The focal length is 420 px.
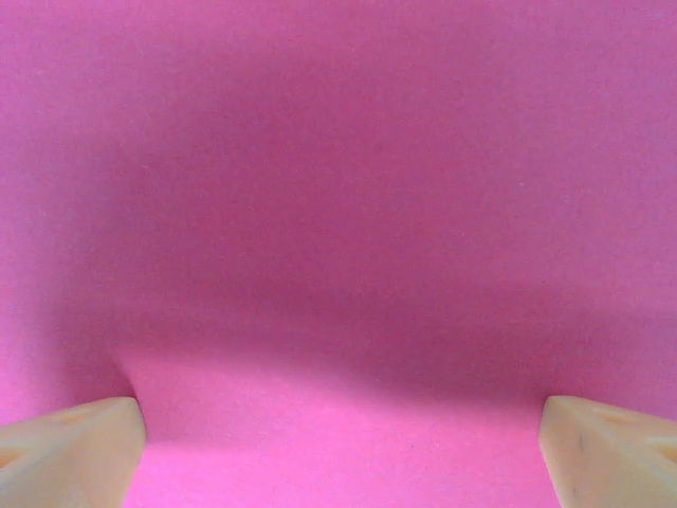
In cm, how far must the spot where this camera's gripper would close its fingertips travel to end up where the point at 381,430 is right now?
1.0

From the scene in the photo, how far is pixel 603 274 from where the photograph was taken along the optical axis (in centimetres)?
8.1

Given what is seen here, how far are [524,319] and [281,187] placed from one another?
0.179 feet

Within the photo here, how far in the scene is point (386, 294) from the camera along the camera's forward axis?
3.20 inches

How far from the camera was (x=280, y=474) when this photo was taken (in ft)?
0.321

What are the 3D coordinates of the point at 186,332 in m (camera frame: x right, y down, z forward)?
(-0.031, 0.015, 0.084)

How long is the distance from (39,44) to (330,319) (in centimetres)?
6.7

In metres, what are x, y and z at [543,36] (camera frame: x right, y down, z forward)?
(0.033, -0.035, 0.065)

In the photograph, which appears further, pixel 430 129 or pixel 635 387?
pixel 635 387

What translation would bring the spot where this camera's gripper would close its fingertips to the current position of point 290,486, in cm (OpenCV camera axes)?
(-1.2, 1.9, 0.6)

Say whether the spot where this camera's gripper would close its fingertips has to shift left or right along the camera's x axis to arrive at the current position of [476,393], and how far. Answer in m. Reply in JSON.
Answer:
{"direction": "right", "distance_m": 0.029}

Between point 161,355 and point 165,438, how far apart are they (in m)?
0.022

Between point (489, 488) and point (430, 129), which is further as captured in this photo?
point (489, 488)

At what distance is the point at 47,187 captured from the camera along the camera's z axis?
0.238ft

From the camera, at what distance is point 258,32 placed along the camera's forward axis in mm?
65

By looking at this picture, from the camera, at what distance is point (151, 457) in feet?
0.312

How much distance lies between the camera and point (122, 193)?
7.3 cm

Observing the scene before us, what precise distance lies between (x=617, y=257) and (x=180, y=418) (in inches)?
3.79

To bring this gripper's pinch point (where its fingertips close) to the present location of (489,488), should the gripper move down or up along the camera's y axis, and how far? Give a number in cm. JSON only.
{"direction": "down", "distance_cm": 2.1}

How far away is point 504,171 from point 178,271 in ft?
0.205

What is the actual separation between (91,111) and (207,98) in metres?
0.020

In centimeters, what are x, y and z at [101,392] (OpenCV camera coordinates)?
(-5.1, 2.9, 8.9)

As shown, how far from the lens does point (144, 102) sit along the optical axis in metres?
0.068

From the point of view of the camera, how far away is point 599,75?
6.8 cm

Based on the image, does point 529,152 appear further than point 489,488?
No
